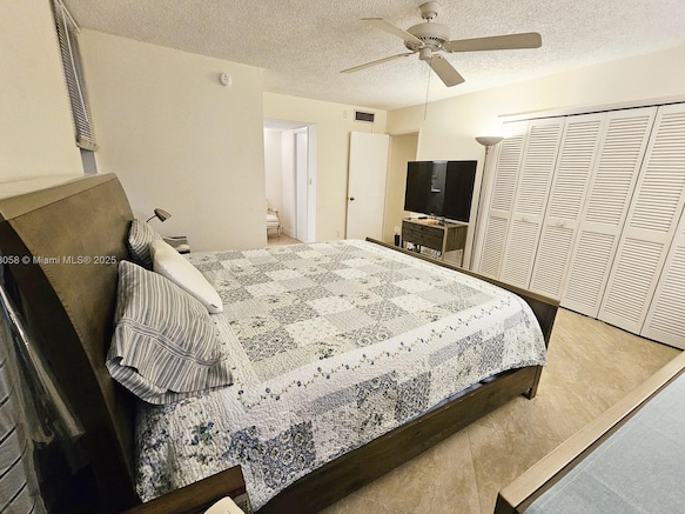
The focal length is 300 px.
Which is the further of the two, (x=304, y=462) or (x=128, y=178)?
(x=128, y=178)

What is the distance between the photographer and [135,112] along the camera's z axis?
2.77m

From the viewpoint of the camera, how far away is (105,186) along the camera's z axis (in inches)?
58.3

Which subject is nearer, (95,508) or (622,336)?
(95,508)

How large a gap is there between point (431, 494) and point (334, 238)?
166 inches

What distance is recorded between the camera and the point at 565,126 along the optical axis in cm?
299

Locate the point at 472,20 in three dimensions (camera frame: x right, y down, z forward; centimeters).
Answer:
(88, -159, 209)

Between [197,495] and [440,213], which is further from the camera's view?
[440,213]

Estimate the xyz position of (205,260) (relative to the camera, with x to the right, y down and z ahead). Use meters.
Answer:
(-0.99, 0.03, 2.18)

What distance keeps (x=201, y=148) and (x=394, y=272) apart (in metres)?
2.34

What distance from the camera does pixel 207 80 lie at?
298 cm

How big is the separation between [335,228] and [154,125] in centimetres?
299

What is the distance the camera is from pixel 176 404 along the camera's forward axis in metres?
0.90

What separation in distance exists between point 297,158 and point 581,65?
3.86m

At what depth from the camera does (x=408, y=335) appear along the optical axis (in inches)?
52.0

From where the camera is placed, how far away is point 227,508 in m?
0.66

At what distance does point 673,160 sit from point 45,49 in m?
4.34

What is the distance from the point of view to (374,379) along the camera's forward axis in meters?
1.19

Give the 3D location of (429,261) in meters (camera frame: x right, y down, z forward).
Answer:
(0.69, 0.04, 2.42)

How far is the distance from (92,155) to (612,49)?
4.42 metres

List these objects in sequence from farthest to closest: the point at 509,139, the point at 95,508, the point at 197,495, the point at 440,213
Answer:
the point at 440,213
the point at 509,139
the point at 95,508
the point at 197,495

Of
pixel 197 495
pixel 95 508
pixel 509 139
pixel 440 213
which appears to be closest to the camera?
pixel 197 495

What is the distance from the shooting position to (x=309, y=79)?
3482mm
